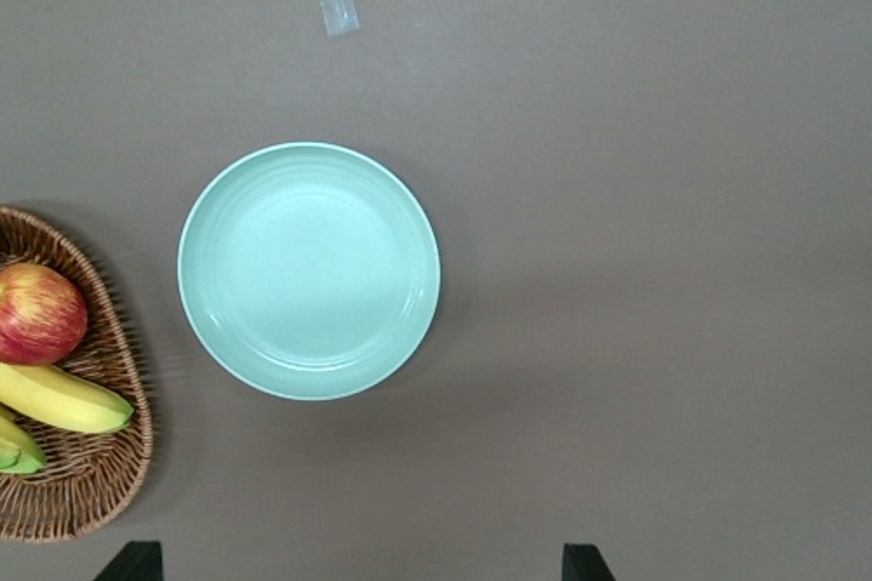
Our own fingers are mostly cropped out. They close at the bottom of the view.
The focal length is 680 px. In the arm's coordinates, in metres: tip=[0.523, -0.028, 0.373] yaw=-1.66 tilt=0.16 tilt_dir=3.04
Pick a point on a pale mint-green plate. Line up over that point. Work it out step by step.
Pale mint-green plate: at (307, 253)
Where the gripper would land: (394, 267)
Offset right in the picture ≈ -0.067 m
Offset up in the picture ≈ 0.012 m
Picture right, in the arm's axes = (cos(yaw), sin(yaw)) = (cos(-1.66), sin(-1.66)) = (-0.089, -0.996)
Picture up, in the arm's axes = (-sin(yaw), cos(yaw)) = (0.996, -0.089)
Move = offset right × picture right + offset up × picture up = -0.067 × (-0.089, -0.996) + 0.012 × (0.996, -0.089) = (0.018, 0.066) m
New position = tip + move = (0.523, -0.028) + (0.018, 0.066) = (0.541, 0.038) m
Distance to move = √(0.018² + 0.066²) = 0.068 m
Lined up before moving (within 0.02 m)? 0.068 ≥ 0.02, so no
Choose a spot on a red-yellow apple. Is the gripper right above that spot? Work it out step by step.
Red-yellow apple: at (28, 313)
Where the gripper would land: (394, 267)
Offset right in the picture ≈ -0.252 m
Offset up in the picture ≈ -0.013 m
Picture right, in the arm's axes = (cos(yaw), sin(yaw)) = (cos(-1.66), sin(-1.66)) = (-0.089, -0.996)
Picture up, in the arm's axes = (-sin(yaw), cos(yaw)) = (0.996, -0.089)
Move = offset right × picture right + offset up × picture up = -0.252 × (-0.089, -0.996) + (-0.013) × (0.996, -0.089) = (0.009, 0.252) m
New position = tip + move = (0.523, -0.028) + (0.009, 0.252) = (0.532, 0.224) m
Distance to move = √(0.009² + 0.252²) = 0.252 m
Lined up (within 0.02 m)? 0.252 ≥ 0.02, so no
